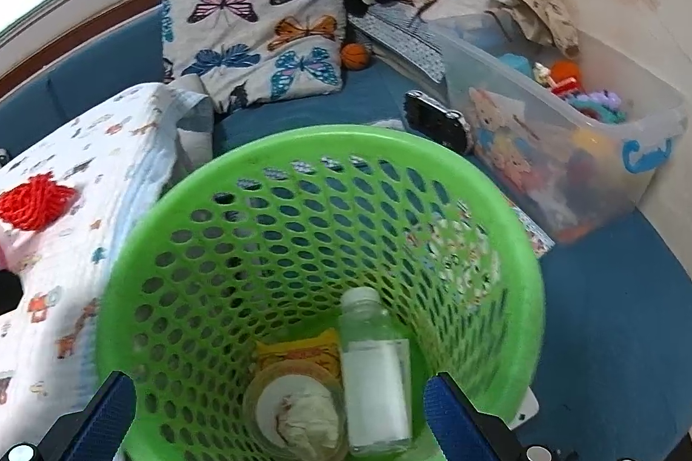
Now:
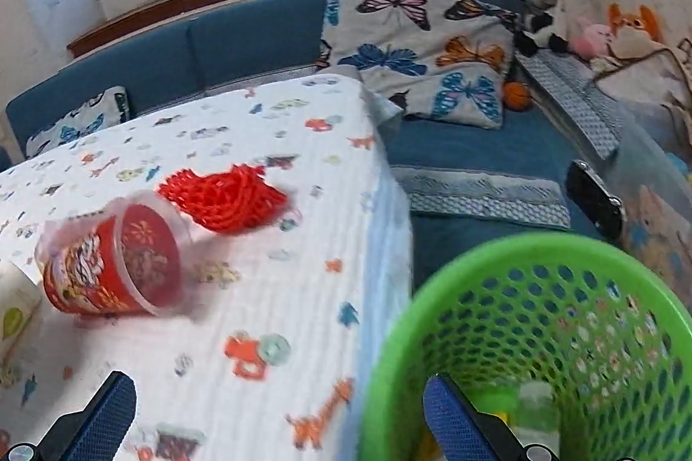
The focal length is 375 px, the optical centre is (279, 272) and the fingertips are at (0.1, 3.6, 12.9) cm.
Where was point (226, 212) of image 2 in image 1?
[27, 212]
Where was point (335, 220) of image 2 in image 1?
[105, 194]
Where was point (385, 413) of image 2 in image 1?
[111, 314]
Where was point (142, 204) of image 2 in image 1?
out of view
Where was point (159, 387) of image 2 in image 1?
out of view
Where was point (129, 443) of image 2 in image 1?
out of view
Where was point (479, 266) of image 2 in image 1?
[197, 183]
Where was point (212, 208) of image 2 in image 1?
[18, 212]
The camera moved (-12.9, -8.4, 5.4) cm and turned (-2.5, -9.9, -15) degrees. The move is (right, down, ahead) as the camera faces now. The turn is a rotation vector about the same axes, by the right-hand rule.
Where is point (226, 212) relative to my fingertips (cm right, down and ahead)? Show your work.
In image 1: (27, 212)
Lens distortion: too large to triangulate
Estimated depth ≈ 29.1 cm
Right of the camera = (x − centre x) × depth / focal length = (226 − 279) × 29.1 / 375 = -4.1 cm
Down from the camera = (y − centre y) × depth / focal length = (212 − 272) × 29.1 / 375 = -4.7 cm
Offset = (right, down, depth) − fingertips = (-4.1, -4.7, 29.1) − (0.1, 3.6, 12.9) = (-4.2, -8.3, 16.2) cm
Between the fingers? no
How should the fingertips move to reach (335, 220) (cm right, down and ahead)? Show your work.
In image 1: (105, 194)
Lens distortion: too large to triangulate
Estimated depth ≈ 29.7 cm
Right of the camera = (x − centre x) × depth / focal length = (335 − 279) × 29.7 / 375 = 4.4 cm
Down from the camera = (y − centre y) × depth / focal length = (220 − 272) × 29.7 / 375 = -4.1 cm
Offset = (right, down, depth) − fingertips = (4.4, -4.1, 29.7) − (0.1, 3.6, 12.9) = (4.3, -7.7, 16.8) cm
Between the fingers? no
